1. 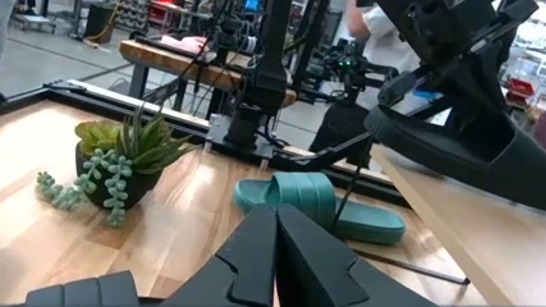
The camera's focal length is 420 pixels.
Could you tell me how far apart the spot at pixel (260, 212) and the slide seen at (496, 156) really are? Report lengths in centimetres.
42.4 centimeters

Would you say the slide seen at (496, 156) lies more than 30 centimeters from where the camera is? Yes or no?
yes

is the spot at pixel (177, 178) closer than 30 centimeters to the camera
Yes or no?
no

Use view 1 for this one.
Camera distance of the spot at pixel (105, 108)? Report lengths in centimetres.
76.3 centimeters

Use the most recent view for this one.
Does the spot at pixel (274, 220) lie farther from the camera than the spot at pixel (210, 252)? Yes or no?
no

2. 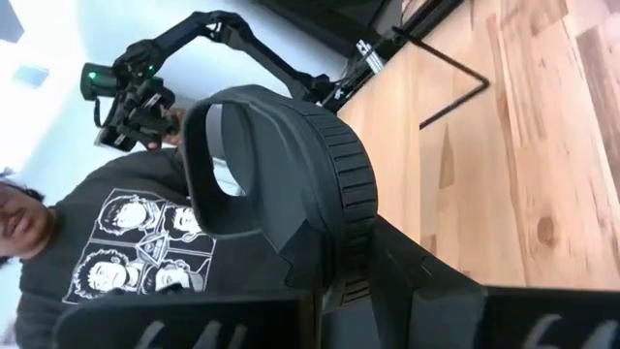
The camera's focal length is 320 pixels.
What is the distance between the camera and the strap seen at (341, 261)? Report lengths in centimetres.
9.9 centimeters

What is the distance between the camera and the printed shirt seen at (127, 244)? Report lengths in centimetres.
79.5 centimeters

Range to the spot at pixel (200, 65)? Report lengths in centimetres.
306.5 centimeters

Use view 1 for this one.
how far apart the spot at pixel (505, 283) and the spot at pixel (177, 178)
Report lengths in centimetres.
45.3 centimeters

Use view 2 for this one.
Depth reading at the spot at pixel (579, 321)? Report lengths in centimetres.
3.5 centimeters

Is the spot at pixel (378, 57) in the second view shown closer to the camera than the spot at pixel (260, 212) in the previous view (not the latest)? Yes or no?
no

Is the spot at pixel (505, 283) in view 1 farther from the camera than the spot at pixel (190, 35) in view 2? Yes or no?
no

